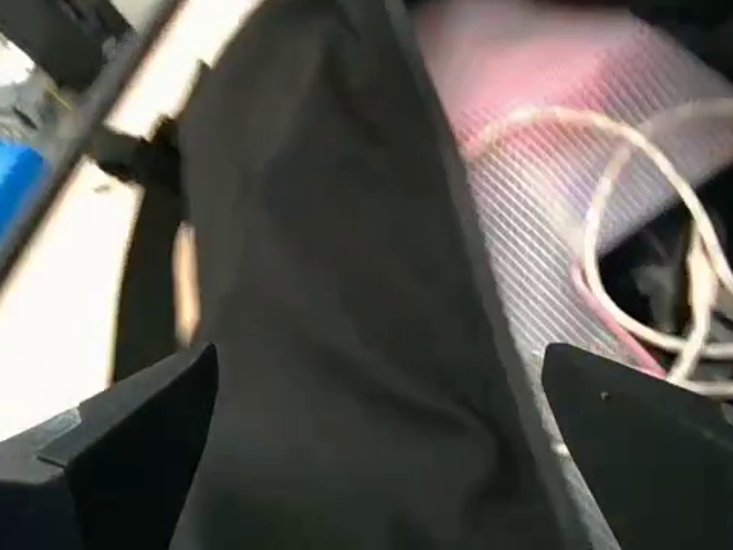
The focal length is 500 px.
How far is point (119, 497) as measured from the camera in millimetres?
66

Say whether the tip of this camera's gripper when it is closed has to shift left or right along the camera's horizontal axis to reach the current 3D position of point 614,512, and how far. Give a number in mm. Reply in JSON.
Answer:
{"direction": "right", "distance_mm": 39}

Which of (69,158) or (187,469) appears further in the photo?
(69,158)

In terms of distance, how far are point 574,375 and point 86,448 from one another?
84mm

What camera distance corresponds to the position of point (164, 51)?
1.743 ft

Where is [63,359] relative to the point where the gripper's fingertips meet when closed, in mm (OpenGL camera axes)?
(-238, -45, -256)

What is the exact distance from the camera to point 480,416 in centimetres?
18.4

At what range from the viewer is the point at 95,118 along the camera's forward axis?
1.663 feet

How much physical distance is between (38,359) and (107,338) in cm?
7.4

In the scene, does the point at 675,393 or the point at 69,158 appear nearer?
the point at 675,393

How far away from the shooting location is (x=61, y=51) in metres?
2.226

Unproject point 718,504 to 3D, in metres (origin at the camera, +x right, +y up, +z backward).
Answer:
(0.046, -0.030, -0.067)

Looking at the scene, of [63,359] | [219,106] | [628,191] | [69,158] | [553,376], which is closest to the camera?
[553,376]

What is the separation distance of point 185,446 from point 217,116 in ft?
0.755

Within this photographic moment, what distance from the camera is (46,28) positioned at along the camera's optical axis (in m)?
2.111

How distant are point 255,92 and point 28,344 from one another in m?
0.298

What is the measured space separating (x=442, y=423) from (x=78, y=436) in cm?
14.2

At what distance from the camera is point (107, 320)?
36.7cm

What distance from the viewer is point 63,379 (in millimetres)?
356

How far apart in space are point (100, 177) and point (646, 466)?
19.97 inches

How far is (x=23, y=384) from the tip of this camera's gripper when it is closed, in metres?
0.384

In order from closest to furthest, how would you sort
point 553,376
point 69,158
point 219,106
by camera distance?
point 553,376, point 219,106, point 69,158

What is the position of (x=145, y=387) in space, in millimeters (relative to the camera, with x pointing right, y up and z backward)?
(-36, -18, -78)

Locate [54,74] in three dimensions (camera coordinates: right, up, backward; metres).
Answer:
(-1.576, 1.014, -2.393)

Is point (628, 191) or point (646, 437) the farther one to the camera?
point (628, 191)

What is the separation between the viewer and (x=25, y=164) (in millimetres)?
1310

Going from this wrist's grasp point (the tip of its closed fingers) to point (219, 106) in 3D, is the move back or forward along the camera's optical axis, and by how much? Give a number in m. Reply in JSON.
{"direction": "forward", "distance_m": 0.168}
